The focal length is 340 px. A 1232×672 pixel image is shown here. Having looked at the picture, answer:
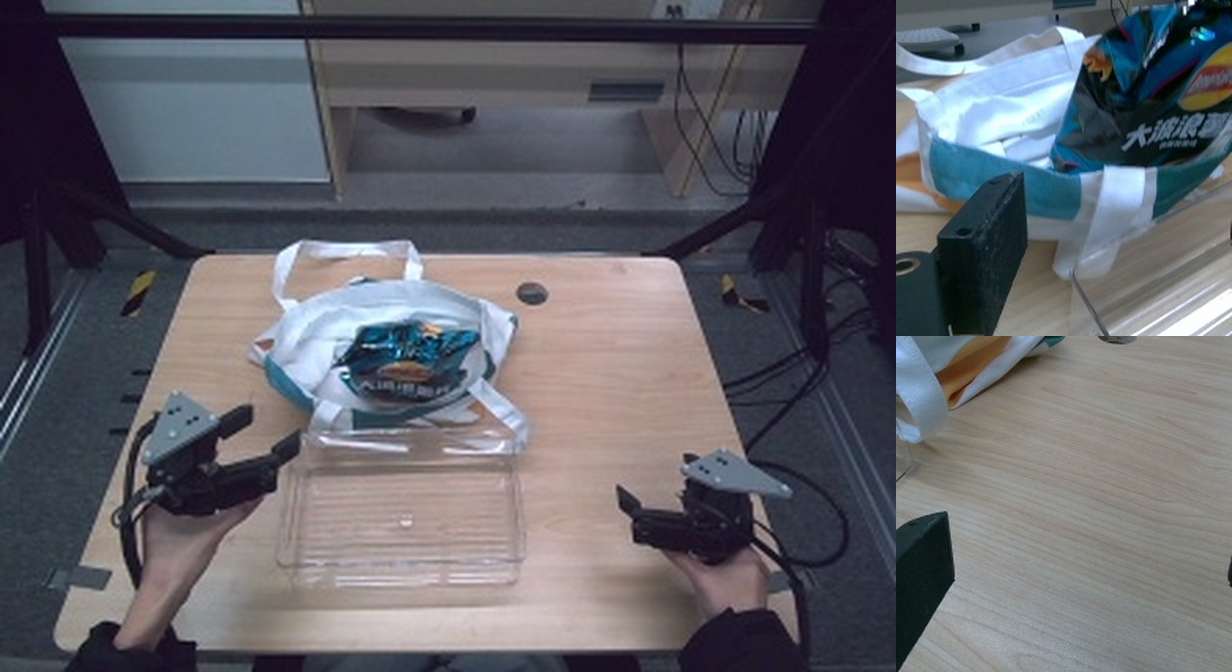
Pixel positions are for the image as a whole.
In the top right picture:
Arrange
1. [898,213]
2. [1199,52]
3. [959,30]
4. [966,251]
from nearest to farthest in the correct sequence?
[966,251]
[1199,52]
[898,213]
[959,30]

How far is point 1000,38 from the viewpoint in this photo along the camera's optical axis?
6.764 feet

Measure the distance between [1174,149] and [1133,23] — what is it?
106mm

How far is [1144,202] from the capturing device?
20.2 cm

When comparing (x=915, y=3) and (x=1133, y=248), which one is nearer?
(x=1133, y=248)

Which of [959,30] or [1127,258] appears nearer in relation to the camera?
[1127,258]

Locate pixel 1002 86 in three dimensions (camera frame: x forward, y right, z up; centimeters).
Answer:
(36.5, -6.3, 8.5)

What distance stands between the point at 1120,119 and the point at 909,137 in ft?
0.603

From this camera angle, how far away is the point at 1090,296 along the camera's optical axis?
25.0cm

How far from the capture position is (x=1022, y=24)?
224.8 cm

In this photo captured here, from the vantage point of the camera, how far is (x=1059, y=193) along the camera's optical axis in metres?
0.191

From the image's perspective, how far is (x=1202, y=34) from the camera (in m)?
0.181

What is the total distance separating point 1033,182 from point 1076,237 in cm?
6.3

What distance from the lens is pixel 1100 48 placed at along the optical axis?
0.229 meters

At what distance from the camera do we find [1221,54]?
0.193 meters

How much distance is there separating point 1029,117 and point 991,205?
289 mm

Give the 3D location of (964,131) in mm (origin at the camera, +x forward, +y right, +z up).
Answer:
(322, -90, 33)
